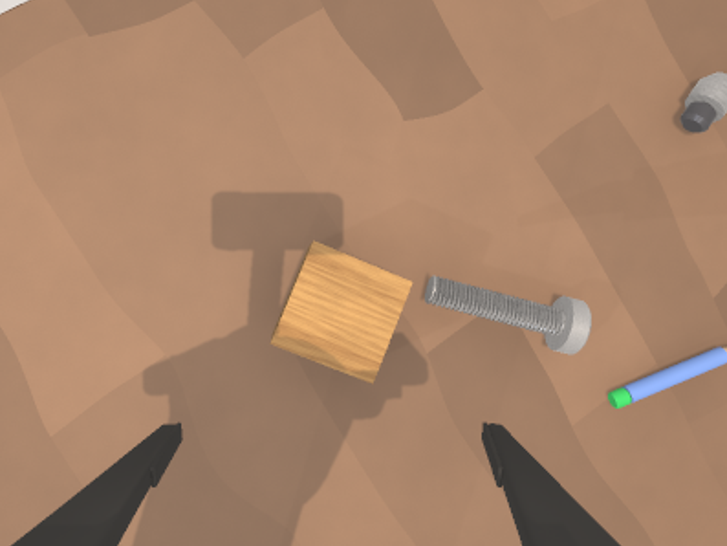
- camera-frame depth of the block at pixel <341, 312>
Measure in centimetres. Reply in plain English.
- The range from the camera to the block at pixel <341, 312> is 26.2 centimetres.
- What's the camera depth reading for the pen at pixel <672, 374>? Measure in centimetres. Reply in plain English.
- In this image, the depth of the pen at pixel <672, 374> is roughly 32.9 centimetres.
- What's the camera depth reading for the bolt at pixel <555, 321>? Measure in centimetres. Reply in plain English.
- In this image, the depth of the bolt at pixel <555, 321> is roughly 30.6 centimetres.
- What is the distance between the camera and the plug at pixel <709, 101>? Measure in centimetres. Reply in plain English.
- From the lens, the plug at pixel <709, 101> is about 32.4 centimetres away.
